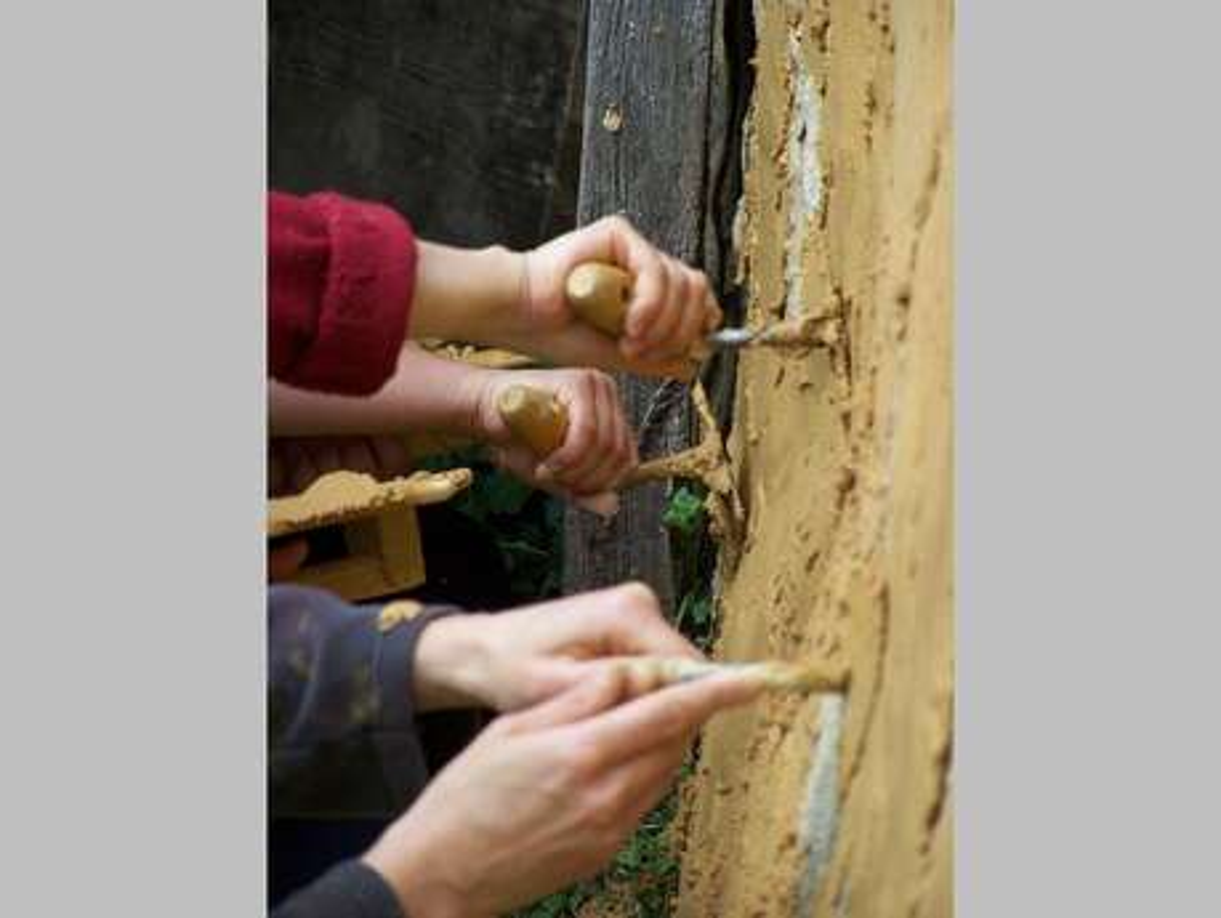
Q1. would the red knitted sleeve at (336, 291) be more than 0.8 feet across
1) Yes 2) No
A1. 2

Q2. closest to cam between the dark grey jacket sleeve at (341, 706) and the trowel at (613, 312)?
1) the dark grey jacket sleeve 2) the trowel
A2. 1

